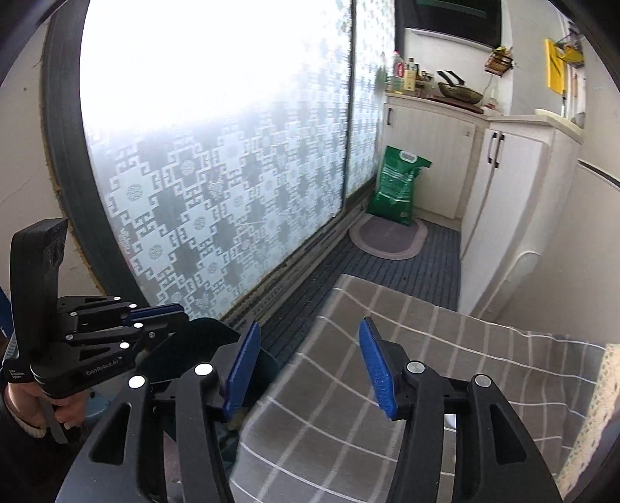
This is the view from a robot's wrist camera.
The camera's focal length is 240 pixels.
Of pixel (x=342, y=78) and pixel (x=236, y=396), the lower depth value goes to pixel (x=236, y=396).
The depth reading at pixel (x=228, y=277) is 56.9 centimeters.
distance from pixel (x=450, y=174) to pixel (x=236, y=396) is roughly 141.6 centimeters
